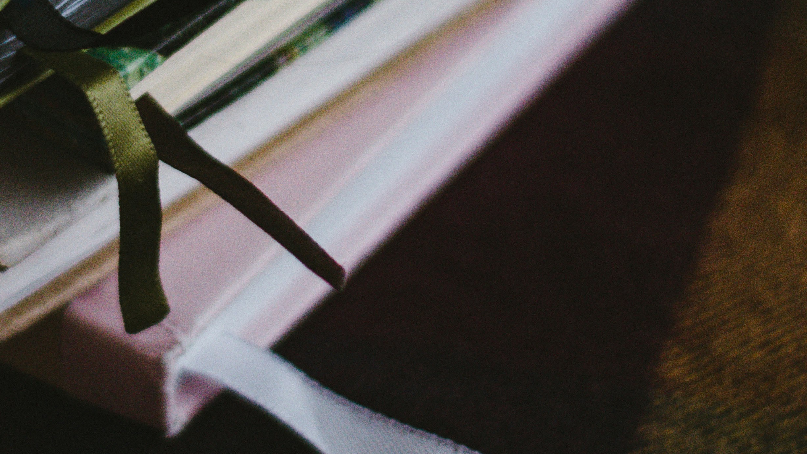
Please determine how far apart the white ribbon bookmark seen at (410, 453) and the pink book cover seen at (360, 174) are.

Between the white ribbon bookmark seen at (410, 453) and the pink book cover seen at (360, 174), the distance is 5.6 centimetres.

